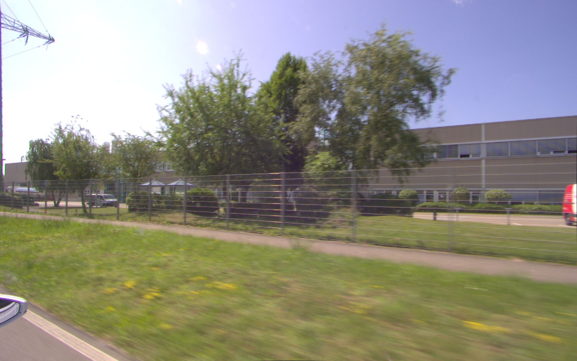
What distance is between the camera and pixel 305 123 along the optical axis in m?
14.9

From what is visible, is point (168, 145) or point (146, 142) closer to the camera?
point (168, 145)

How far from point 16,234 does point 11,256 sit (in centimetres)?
403

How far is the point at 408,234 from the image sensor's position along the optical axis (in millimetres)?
9094

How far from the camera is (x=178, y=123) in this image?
1619cm

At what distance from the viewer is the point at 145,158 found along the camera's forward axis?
17221 millimetres

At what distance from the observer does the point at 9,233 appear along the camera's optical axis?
376 inches

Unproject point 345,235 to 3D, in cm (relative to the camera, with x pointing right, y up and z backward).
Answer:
(181, -152, -942)

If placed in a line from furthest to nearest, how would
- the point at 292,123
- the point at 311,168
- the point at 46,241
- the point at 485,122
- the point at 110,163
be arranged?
the point at 485,122 → the point at 110,163 → the point at 292,123 → the point at 311,168 → the point at 46,241

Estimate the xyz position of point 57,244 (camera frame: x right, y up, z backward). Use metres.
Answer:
(-6.22, -1.50, -7.94)

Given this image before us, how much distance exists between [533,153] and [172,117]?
37.3 meters

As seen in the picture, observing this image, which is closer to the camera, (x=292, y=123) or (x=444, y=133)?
(x=292, y=123)

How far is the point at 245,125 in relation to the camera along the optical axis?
13948mm

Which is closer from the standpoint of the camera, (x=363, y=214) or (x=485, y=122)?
(x=363, y=214)

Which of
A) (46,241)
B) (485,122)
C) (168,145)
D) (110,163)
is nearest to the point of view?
(46,241)

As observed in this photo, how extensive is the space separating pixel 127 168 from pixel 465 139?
3606cm

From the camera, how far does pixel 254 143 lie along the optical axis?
1351 cm

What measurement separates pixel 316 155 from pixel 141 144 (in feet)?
33.3

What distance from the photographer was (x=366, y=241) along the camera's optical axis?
846cm

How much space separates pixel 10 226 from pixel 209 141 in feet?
27.0

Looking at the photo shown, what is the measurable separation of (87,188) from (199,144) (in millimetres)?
7606

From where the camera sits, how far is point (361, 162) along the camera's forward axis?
12.6 meters

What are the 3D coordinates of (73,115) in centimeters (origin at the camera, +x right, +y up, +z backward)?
(-2981, 932, -4088)
